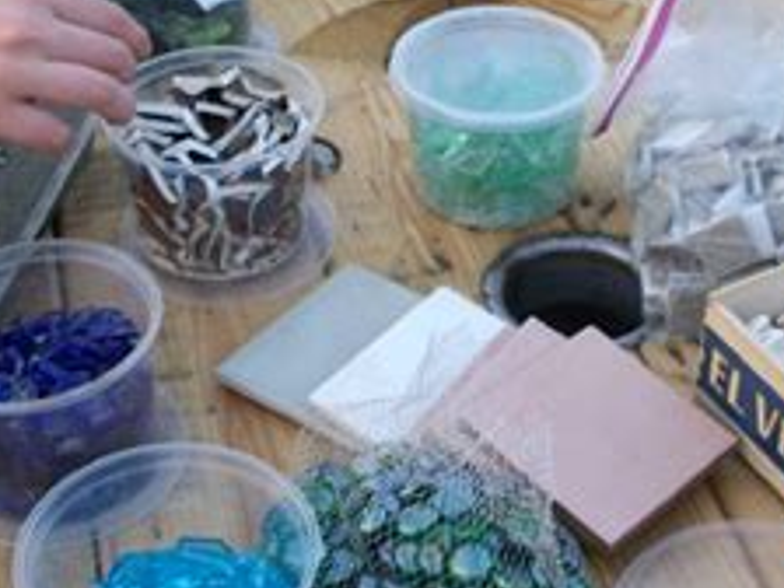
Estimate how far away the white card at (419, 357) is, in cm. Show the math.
Opposite edges: (341, 433), (473, 301)
Real size ≈ 13.1 cm
Size in pixels = √((473 - 341)² + (433 - 301)²) = 187 px
Focal length ≈ 1590 px
Distance from the camera = focal length × real size / size in pixels = 1590 × 13.1 / 187 = 111.4 cm
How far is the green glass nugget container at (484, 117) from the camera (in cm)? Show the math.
Opposite edges: (497, 5), (497, 229)
Real size ≈ 18.6 cm
Size in pixels = 229 - 5 = 224 px
Distance from the camera = focal length × real size / size in pixels = 1590 × 18.6 / 224 = 132.0 cm
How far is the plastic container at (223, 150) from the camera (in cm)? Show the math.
Opposite edges: (223, 46), (223, 283)
Real size ≈ 18.1 cm
Size in pixels = 283 - 46 = 237 px
Distance from the camera = focal length × real size / size in pixels = 1590 × 18.1 / 237 = 121.4 cm
